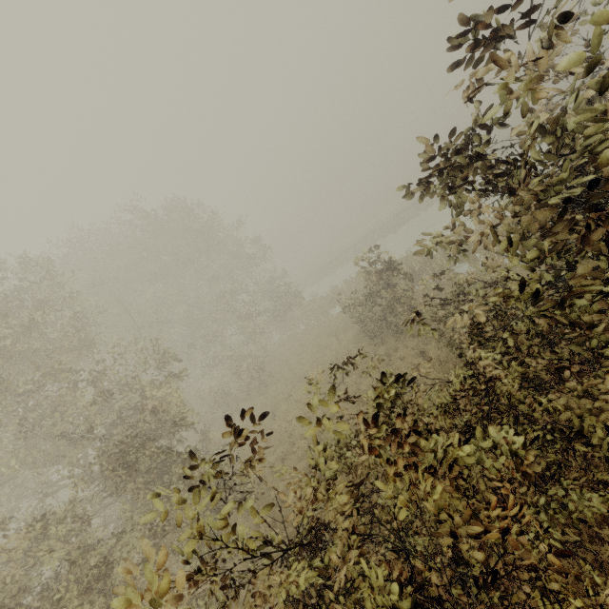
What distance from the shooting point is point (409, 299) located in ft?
44.9

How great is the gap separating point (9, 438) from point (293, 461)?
8331mm

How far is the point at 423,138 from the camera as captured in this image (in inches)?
137

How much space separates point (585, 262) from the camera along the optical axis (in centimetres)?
235

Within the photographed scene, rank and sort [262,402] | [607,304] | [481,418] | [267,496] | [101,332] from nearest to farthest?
[607,304] → [481,418] → [267,496] → [101,332] → [262,402]

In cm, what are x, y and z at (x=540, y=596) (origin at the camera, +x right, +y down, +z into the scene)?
(198, 245, 255)

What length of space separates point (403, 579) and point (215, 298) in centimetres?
2304

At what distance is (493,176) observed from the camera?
3334 millimetres

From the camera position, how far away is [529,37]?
3.11 m

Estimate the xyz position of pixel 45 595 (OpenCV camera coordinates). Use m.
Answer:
(-4.69, 5.26, 5.51)

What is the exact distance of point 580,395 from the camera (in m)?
3.40

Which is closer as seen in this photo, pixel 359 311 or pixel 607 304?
pixel 607 304

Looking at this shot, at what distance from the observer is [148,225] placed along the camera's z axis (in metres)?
20.7

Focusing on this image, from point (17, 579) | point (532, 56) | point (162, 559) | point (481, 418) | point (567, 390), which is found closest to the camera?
point (162, 559)

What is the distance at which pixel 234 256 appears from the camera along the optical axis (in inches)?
1021

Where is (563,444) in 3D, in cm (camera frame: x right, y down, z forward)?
(273, 148, 321)

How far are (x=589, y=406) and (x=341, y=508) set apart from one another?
9.95 ft

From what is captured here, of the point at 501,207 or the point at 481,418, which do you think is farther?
the point at 481,418

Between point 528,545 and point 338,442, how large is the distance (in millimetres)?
2443

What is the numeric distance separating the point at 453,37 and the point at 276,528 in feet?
38.2

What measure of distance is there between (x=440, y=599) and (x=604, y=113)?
170 inches

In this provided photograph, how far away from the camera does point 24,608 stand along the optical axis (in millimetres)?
5422

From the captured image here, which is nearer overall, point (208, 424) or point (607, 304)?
point (607, 304)
